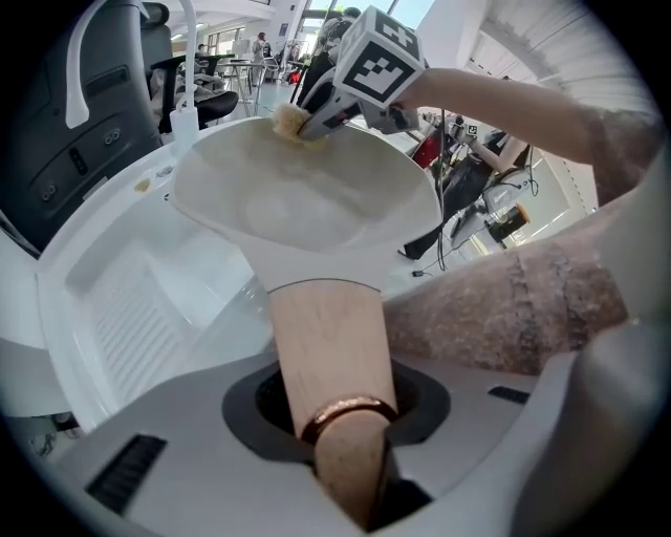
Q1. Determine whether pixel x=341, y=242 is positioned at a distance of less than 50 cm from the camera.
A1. Yep.

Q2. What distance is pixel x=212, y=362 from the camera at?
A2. 13.6 cm.

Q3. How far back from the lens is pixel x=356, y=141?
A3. 21.2 cm.

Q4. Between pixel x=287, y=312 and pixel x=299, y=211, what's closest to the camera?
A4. Pixel x=287, y=312.

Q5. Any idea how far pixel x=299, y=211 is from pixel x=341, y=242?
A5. 7.8 cm.

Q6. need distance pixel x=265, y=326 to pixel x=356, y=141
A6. 29.4 cm.

